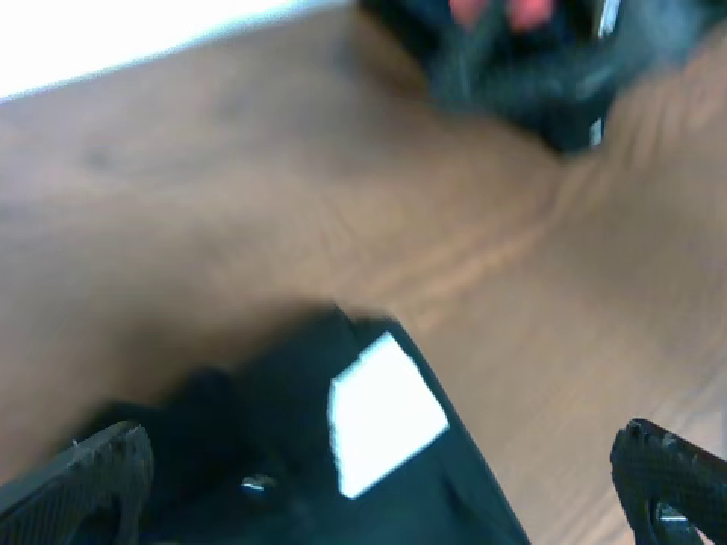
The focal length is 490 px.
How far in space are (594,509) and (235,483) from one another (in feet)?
0.730

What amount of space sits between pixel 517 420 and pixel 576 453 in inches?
1.69

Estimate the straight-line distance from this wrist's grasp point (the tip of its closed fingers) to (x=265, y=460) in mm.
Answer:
136

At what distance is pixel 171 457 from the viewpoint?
0.691ft

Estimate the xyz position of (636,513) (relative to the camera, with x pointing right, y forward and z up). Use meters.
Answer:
(0.049, 0.085, -0.043)

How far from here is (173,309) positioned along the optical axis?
0.325 metres

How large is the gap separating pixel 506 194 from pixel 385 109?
0.451 ft

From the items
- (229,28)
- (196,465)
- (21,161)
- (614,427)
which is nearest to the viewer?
(196,465)

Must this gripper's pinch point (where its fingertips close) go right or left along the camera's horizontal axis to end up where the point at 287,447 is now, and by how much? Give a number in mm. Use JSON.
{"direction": "left", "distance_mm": 37}

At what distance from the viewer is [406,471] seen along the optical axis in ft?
0.750

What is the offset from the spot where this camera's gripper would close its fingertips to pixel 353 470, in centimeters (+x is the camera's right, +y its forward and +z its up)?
(-0.8, 12.7, -5.6)

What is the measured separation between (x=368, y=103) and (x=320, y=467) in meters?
0.341

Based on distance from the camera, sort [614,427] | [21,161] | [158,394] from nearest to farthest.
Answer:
[158,394]
[614,427]
[21,161]

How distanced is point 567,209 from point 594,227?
2.8cm

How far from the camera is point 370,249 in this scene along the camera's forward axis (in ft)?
1.220

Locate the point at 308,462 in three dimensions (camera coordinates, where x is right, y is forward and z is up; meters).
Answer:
(-0.024, 0.218, -0.084)

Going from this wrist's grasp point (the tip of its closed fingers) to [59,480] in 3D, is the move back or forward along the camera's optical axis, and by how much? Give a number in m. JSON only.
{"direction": "back", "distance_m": 0.024}

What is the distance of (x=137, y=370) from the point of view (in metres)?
0.301

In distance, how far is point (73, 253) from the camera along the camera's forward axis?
335mm

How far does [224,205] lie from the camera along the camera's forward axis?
37.3cm

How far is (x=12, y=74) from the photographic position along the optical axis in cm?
39.4

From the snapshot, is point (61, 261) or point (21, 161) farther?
point (21, 161)

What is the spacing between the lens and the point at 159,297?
0.328m

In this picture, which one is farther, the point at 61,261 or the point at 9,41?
the point at 9,41

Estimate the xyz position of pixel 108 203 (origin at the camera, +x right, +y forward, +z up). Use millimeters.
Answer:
(-183, 359, 49)

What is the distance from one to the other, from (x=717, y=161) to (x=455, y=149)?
0.959ft

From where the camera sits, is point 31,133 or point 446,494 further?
point 31,133
